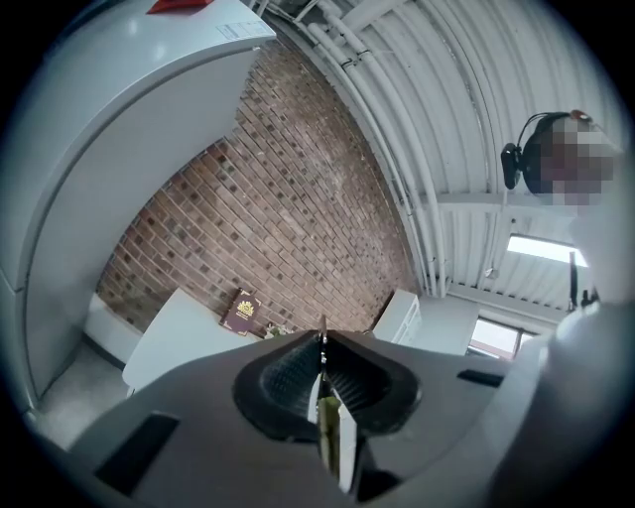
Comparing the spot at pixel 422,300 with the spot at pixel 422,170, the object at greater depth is the spot at pixel 422,300.
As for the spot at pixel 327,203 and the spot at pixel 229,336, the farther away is the spot at pixel 327,203.
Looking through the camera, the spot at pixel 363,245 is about 1317 millimetres away.
